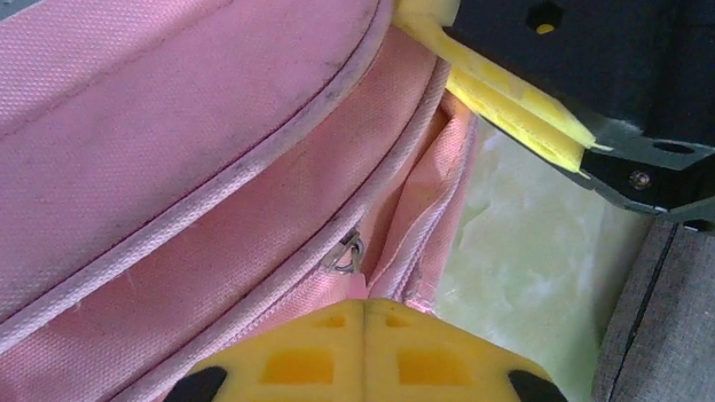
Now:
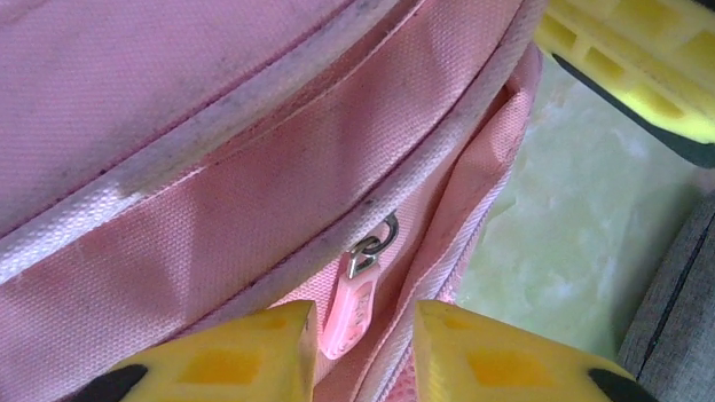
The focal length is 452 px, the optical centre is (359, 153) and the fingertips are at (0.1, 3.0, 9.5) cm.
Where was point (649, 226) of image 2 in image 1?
[623, 222]
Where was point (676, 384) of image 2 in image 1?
[656, 373]
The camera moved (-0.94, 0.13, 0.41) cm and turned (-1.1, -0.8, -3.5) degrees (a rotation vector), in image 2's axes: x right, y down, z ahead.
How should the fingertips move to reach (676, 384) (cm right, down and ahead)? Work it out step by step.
Same point in image 1: (656, 373)
Lens distortion: small
Without the rotation = (656, 373) rotated by (1.1, 0.8, 3.5) degrees = (648, 382)
Disparity in x = 648 - 676 = -28 px
Pixels from centre = 648 - 359 = 289 px
Depth = (focal length · move right - pixels from centre · move ahead) / disparity = (452 · (-0.94) - 289 · 0.41) / (-28) = (-424.88 - 118.49) / (-28) = -543.37 / (-28) = 19.4 cm
Right of the camera ≈ 13.8 cm
Down from the camera ≈ 10.1 cm
Offset = (right, down, depth) - fingertips = (13.8, 10.1, 19.4) - (0.1, 3.0, 9.5) = (13.7, 7.1, 9.9) cm
Between the fingers? no
